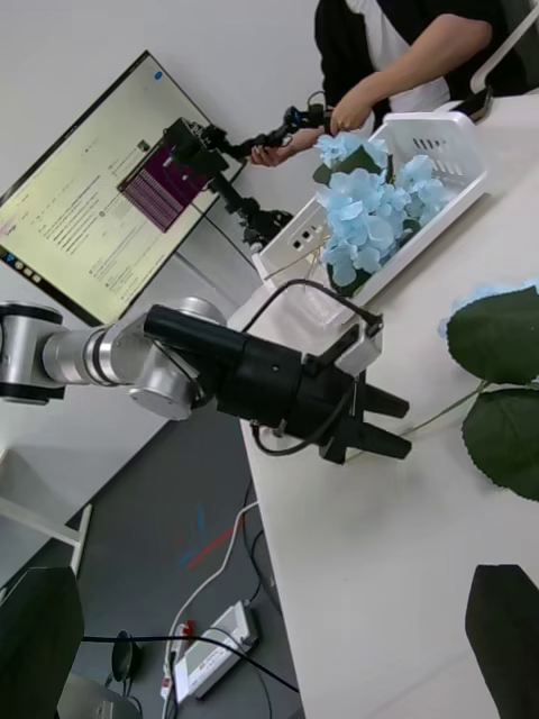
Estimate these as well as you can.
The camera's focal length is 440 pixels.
Let me know the depth of the spot at pixel column 119, row 7. Use a full sentence.
Answer: In this image, the depth of the spot at pixel column 119, row 7 is roughly 188.8 centimetres.
Let me know the depth of the spot at pixel column 514, row 73. Use a full sentence.
Answer: In this image, the depth of the spot at pixel column 514, row 73 is roughly 106.4 centimetres.
Let me know the depth of the spot at pixel column 128, row 270. Use a full sentence.
Answer: In this image, the depth of the spot at pixel column 128, row 270 is roughly 196.3 centimetres.
Let me know the depth of the spot at pixel column 441, row 639. Use a full sentence.
Answer: In this image, the depth of the spot at pixel column 441, row 639 is roughly 34.9 centimetres.
Let me know the depth of the spot at pixel column 253, row 676. Use a full sentence.
Answer: In this image, the depth of the spot at pixel column 253, row 676 is roughly 133.7 centimetres.
Let me know the depth of the spot at pixel column 504, row 344. Use a full sentence.
Answer: In this image, the depth of the spot at pixel column 504, row 344 is roughly 36.7 centimetres.
